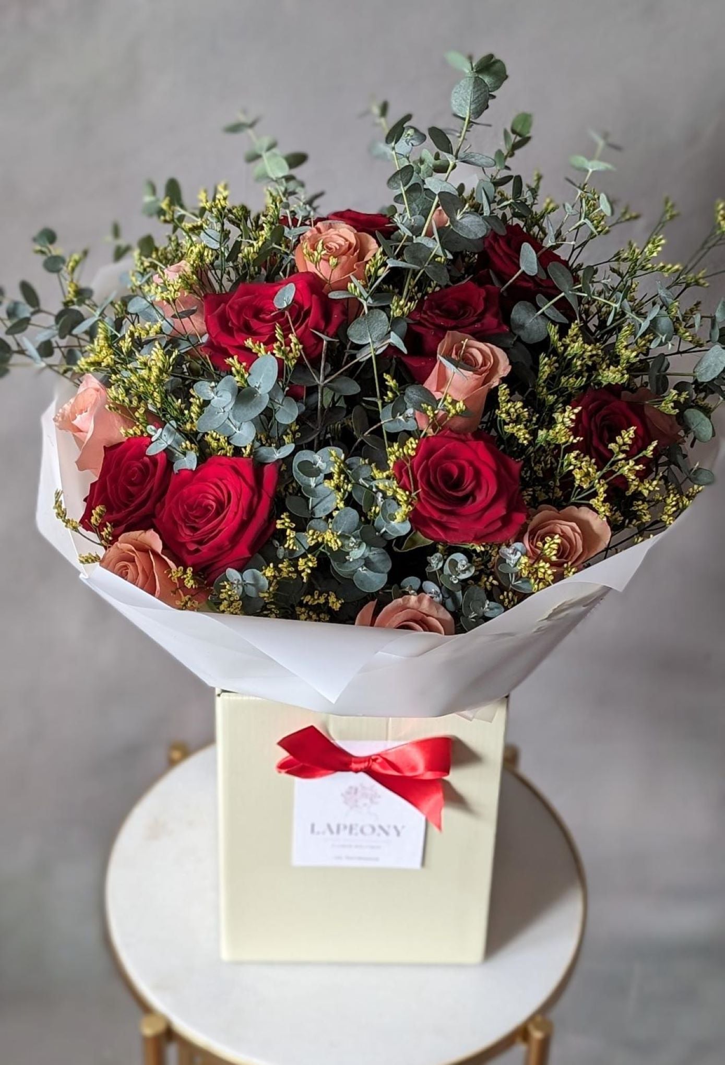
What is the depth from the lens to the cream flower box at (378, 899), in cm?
89.5
